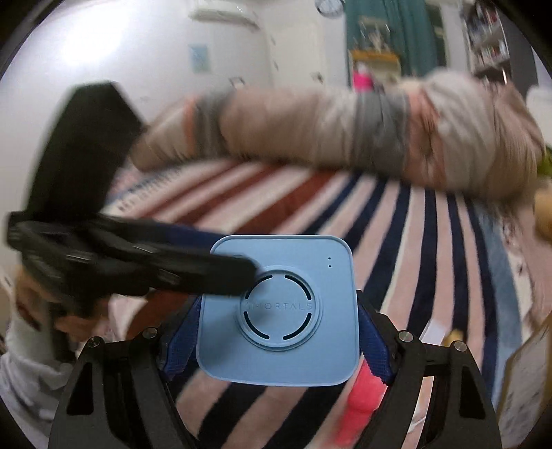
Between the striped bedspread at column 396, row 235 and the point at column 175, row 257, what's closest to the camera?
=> the point at column 175, row 257
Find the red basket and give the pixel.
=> no red basket in view
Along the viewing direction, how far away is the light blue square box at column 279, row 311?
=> 3.7 inches
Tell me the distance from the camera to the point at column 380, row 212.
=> 15.7 inches
